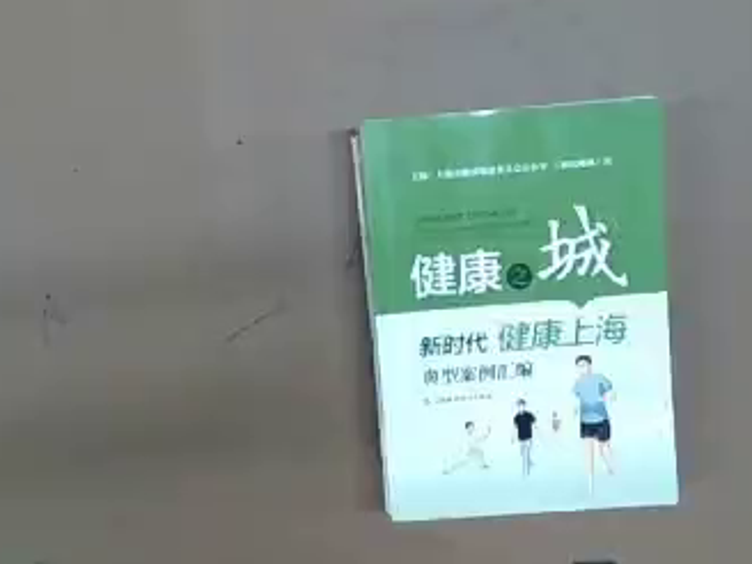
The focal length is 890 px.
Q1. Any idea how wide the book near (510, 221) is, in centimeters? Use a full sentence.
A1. To fit around the book near (510, 221), the fingers should spread 17.3 centimeters.

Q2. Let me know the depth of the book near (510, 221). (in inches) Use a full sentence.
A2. Seen from the camera, the book near (510, 221) lies at a depth of 20.2 inches.

